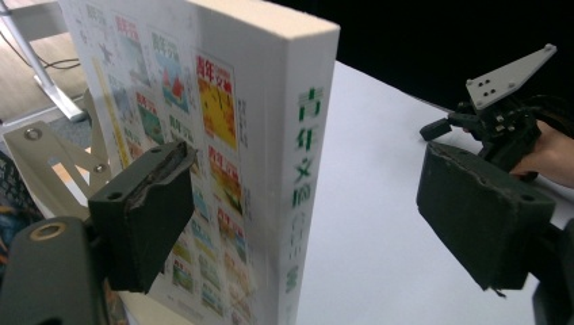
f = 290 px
Point [77, 69] has a depth from the camera of 175cm.
From where the picture was taken, point [501, 69] is about 33cm away.
The estimated depth of the white metal bracket seen at [46, 156] from the camera is 22cm.
Point [436, 270] is at a depth of 30cm.
